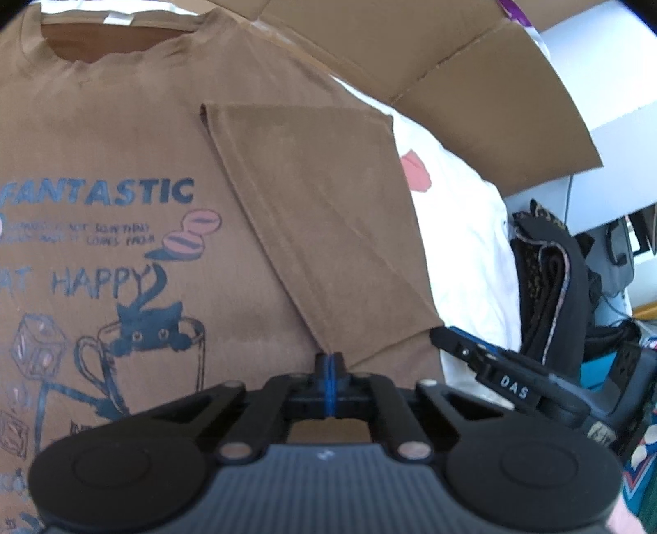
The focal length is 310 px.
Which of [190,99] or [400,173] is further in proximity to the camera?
[400,173]

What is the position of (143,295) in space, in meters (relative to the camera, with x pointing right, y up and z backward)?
(-0.087, -0.002, -0.125)

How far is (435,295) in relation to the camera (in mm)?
256

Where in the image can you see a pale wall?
(608,82)

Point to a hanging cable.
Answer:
(569, 197)

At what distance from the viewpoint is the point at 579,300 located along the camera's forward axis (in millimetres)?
272

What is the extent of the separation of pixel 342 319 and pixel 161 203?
0.125 m

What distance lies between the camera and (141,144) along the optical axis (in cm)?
13.6

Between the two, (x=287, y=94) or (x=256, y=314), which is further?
(x=287, y=94)

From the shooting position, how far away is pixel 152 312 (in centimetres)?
12.6

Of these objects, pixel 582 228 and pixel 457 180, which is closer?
pixel 457 180

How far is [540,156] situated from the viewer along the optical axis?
0.310 metres

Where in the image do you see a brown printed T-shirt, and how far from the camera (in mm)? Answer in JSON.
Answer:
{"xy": [123, 164], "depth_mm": 128}

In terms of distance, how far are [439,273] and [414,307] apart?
0.226 feet

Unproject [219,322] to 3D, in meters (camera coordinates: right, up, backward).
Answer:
(-0.054, -0.015, -0.146)

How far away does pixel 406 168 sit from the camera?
0.286m

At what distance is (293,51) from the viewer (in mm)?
266

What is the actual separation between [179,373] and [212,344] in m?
0.023

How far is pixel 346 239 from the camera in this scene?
201 mm
